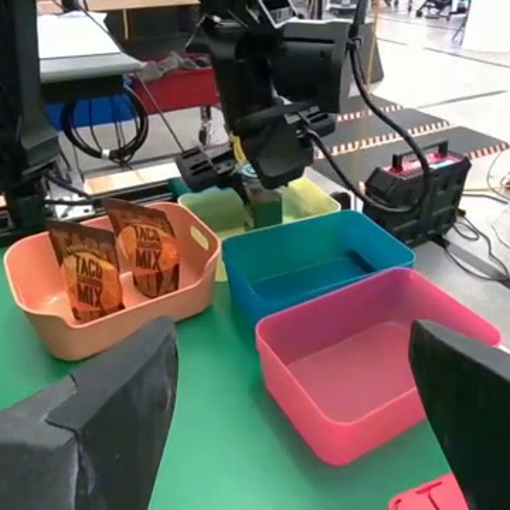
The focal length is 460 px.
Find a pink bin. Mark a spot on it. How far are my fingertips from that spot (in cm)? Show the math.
Where the fingertips would meet: pixel (299, 335), depth ≈ 10.9 cm
Pink bin: pixel (335, 340), depth ≈ 48.0 cm
Forward = object depth - fingertip depth = 48.0 - 10.9 = 37.1 cm
Right of the fingertips ≈ 7.3 cm
Down from the fingertips ≈ 6.9 cm
Straight-line distance = √(forward² + right² + down²) = √(37.1² + 7.3² + 6.9²) = 38.4 cm
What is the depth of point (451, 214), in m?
2.398
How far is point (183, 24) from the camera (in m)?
2.902
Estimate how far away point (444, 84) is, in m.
5.074
